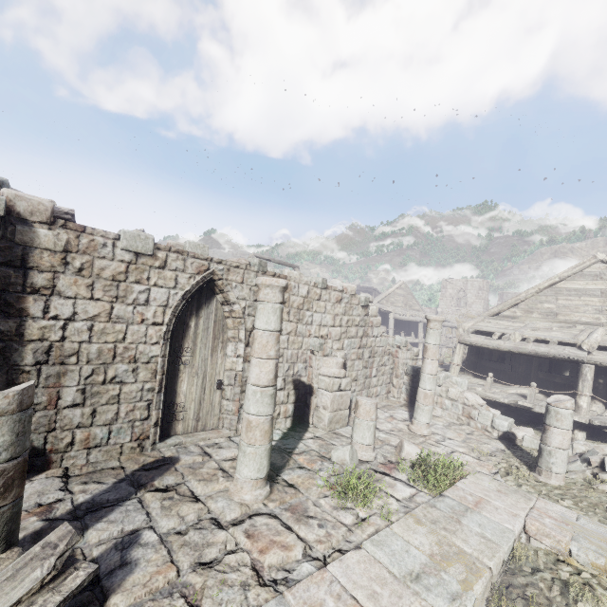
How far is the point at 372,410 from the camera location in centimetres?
779

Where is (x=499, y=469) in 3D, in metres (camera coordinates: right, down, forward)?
(5.36, 4.53, 8.30)

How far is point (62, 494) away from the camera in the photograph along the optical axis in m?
5.00

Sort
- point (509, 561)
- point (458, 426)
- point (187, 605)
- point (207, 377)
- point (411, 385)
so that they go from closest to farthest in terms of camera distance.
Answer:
point (187, 605) → point (509, 561) → point (207, 377) → point (458, 426) → point (411, 385)

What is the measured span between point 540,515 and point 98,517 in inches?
302

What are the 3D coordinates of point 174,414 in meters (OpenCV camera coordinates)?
(-3.12, 2.69, 7.32)

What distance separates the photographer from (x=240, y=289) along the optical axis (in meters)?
8.05

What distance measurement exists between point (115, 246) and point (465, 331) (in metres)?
14.2

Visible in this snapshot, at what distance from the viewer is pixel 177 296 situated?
6934 mm

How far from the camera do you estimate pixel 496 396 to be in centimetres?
1271

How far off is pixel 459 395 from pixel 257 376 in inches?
382

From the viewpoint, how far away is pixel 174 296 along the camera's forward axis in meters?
6.88

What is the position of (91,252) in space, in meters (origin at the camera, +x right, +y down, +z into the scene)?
(-4.04, -0.97, 5.79)

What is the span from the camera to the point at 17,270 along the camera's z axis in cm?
512

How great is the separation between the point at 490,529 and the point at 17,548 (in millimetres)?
6600

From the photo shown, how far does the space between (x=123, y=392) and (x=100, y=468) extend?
1419mm

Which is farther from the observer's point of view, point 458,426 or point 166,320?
point 458,426

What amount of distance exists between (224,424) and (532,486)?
7816 mm

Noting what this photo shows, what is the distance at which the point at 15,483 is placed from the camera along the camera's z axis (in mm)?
3375

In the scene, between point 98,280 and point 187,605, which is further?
point 98,280

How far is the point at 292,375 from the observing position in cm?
940

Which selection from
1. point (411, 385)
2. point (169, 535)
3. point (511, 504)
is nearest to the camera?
point (169, 535)
